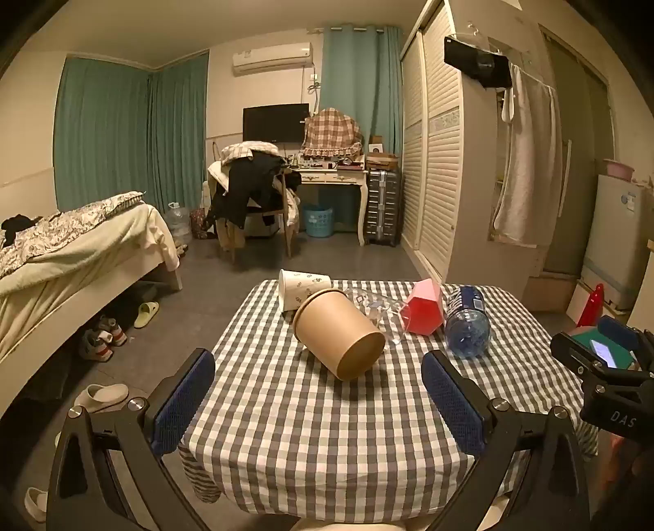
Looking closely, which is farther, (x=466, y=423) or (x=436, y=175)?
(x=436, y=175)

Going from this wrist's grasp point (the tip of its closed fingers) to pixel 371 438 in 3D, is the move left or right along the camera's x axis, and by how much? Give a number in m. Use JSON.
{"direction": "right", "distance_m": 0.055}

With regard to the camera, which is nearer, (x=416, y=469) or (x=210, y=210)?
(x=416, y=469)

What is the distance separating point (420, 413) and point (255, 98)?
3095 mm

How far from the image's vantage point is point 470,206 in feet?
3.421

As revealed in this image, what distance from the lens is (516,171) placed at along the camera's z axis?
88.6 cm

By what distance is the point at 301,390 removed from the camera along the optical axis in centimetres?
27.6

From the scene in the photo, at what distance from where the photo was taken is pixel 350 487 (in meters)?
0.171

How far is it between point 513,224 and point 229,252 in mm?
2168

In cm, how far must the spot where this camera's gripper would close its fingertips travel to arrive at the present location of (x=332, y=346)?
14.3

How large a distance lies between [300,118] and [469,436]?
9.277 ft

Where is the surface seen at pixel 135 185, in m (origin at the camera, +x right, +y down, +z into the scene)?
(-2.415, -1.256, 2.519)

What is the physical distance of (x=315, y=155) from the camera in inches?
88.70

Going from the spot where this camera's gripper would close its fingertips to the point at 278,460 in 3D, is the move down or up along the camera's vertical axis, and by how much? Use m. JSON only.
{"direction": "down", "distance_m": 0.137}

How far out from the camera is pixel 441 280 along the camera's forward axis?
1.307m

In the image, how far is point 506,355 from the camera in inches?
11.66

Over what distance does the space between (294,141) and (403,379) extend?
2.660 m

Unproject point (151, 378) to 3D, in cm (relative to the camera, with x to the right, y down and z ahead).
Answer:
(-70.9, 42.0, 84.0)

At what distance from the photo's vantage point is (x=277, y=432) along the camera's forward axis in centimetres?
22.3

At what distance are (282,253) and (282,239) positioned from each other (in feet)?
1.252

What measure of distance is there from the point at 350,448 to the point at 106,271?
4.178 feet

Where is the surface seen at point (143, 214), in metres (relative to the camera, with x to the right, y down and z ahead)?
(-0.927, -0.347, 1.073)

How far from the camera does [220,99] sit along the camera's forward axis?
2288 millimetres

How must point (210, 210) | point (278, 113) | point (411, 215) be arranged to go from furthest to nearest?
point (278, 113) → point (411, 215) → point (210, 210)

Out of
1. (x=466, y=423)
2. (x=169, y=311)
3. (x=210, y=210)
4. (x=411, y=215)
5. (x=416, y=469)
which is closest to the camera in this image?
(x=466, y=423)

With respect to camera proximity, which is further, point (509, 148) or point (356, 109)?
point (356, 109)

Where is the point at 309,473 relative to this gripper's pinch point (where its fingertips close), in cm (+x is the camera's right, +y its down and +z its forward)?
(-0.7, 14.3, 5.1)
